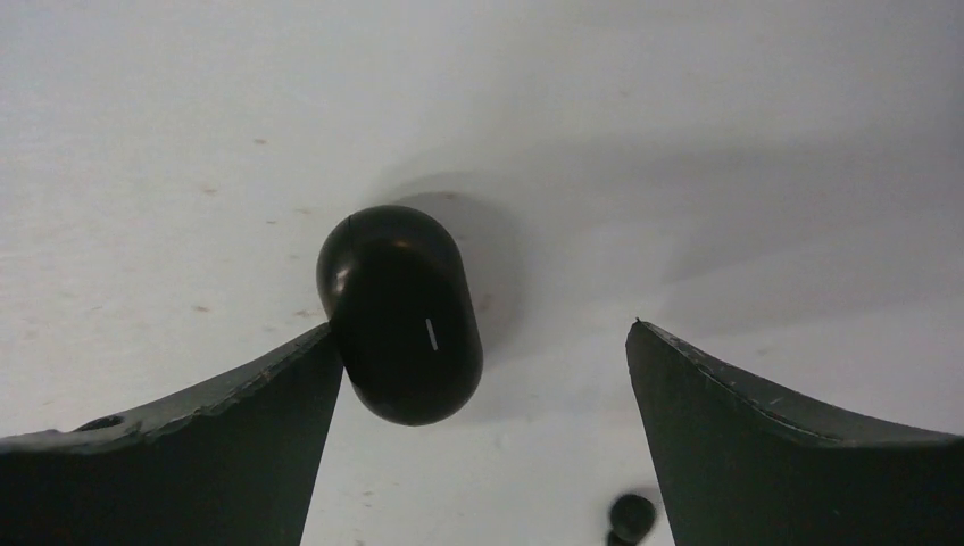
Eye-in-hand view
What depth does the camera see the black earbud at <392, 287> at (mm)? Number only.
125
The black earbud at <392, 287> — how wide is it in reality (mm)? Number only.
38
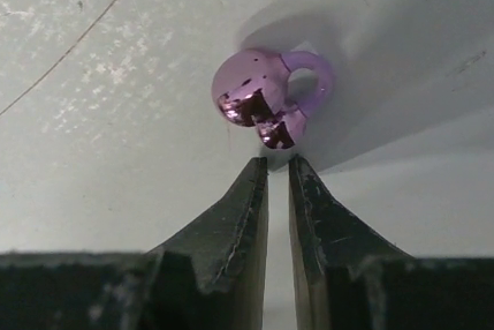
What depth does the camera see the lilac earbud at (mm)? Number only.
112
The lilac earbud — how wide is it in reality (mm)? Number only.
25
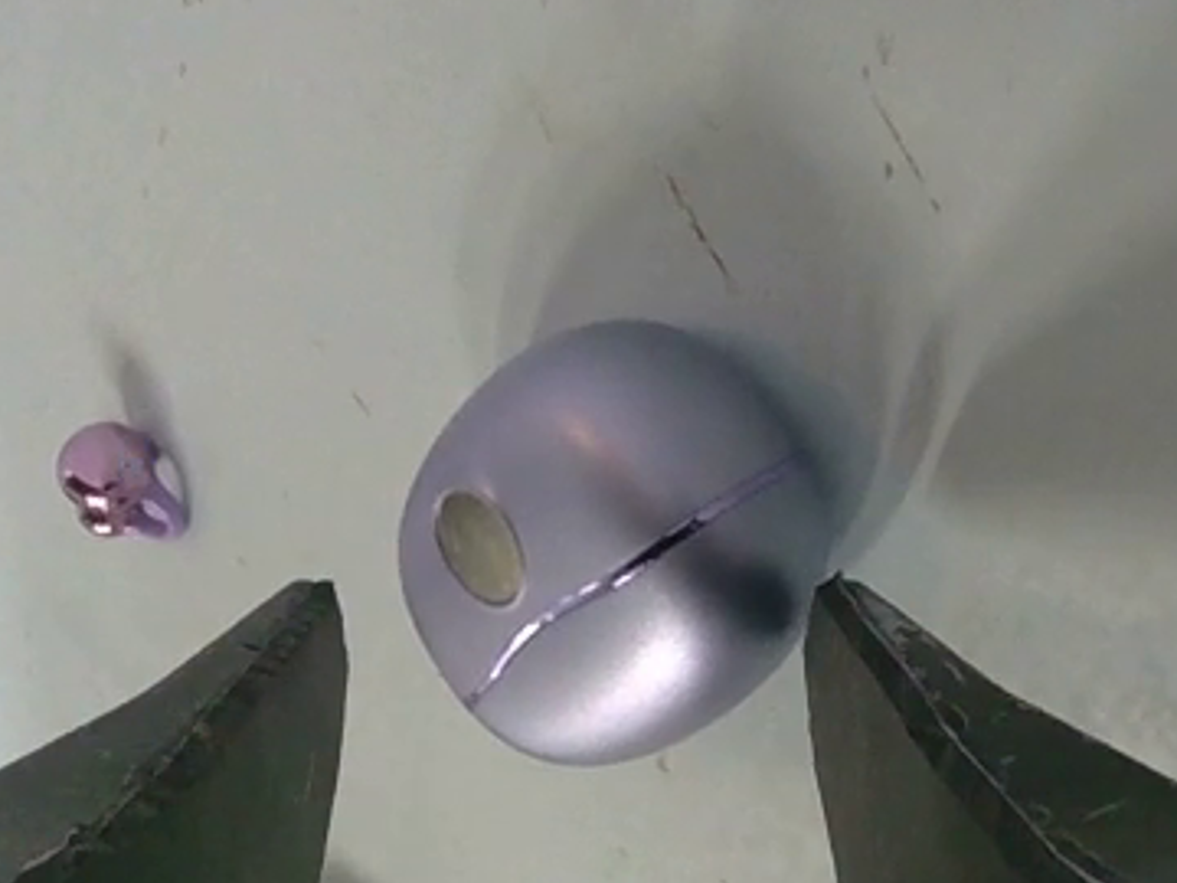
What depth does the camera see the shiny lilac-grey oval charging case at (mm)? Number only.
140
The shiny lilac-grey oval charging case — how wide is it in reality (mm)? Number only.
47
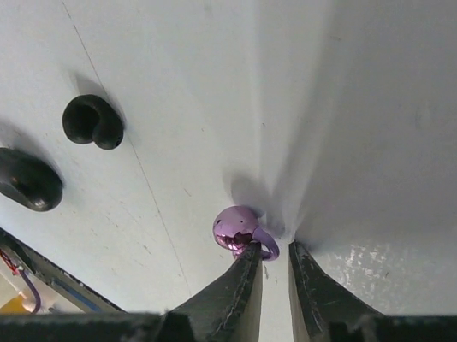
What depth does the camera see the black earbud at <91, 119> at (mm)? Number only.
155
